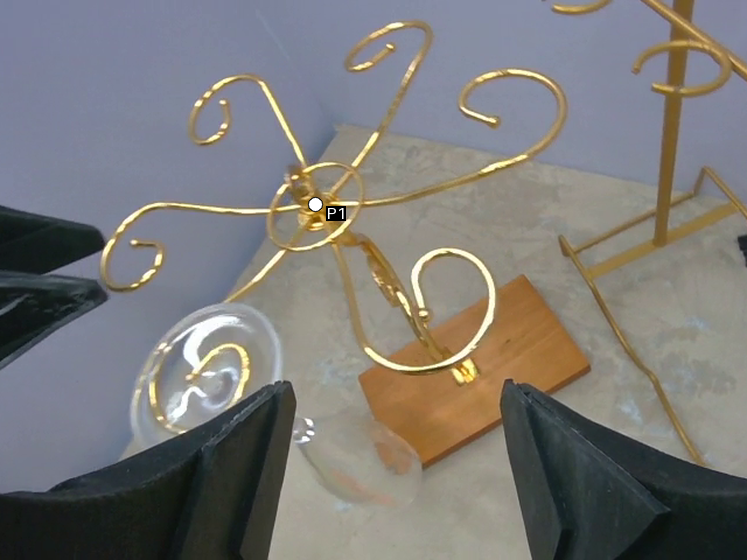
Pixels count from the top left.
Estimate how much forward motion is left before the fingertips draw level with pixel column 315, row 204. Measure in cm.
13.8
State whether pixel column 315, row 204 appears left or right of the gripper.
left
